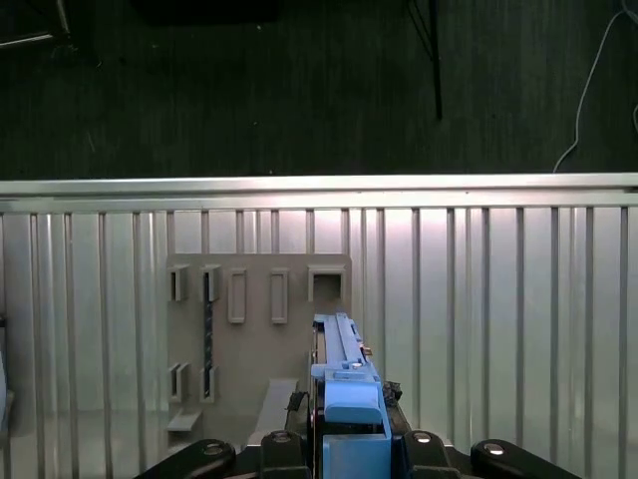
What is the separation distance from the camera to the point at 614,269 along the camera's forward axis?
0.446 metres

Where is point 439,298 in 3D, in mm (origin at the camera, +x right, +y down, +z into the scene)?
(136, 62, 448)

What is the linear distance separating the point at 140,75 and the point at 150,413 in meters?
1.164

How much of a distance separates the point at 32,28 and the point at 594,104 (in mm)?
1818

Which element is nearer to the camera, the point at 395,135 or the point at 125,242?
the point at 125,242

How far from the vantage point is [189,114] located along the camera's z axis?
126.5 cm

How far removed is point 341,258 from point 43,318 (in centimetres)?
34.9

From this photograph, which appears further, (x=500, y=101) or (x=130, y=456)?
(x=500, y=101)

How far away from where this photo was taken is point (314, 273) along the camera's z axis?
0.407 m

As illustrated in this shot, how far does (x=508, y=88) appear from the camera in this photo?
1.263 m

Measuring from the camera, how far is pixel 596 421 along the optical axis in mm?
449

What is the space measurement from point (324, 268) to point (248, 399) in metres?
0.173

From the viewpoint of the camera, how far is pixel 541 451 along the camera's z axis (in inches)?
17.73

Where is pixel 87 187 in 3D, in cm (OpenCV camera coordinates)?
(-26.4, -6.5, 44.4)

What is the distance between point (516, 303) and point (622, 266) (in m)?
0.129

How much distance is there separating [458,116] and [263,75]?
0.639m

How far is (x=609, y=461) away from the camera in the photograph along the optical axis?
0.450m

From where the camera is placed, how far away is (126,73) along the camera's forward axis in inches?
49.73

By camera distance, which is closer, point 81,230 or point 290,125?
point 81,230

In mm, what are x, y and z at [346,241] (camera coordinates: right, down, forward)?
(31, -2, 447)

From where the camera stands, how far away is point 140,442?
452 millimetres
